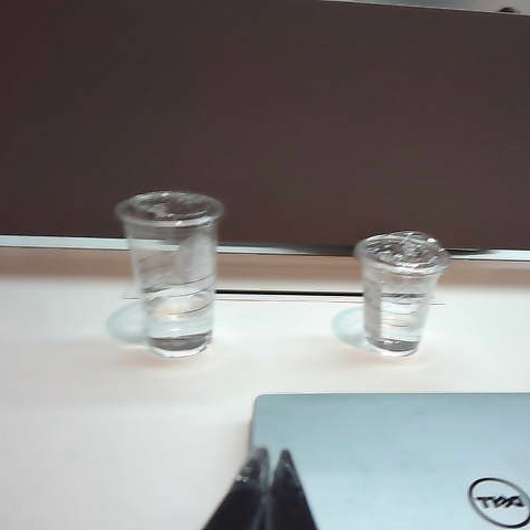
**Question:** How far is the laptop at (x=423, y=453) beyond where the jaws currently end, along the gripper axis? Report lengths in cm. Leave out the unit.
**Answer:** 19.2

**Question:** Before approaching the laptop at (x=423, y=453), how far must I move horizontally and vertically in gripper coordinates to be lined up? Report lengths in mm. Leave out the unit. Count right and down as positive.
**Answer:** (82, 219)

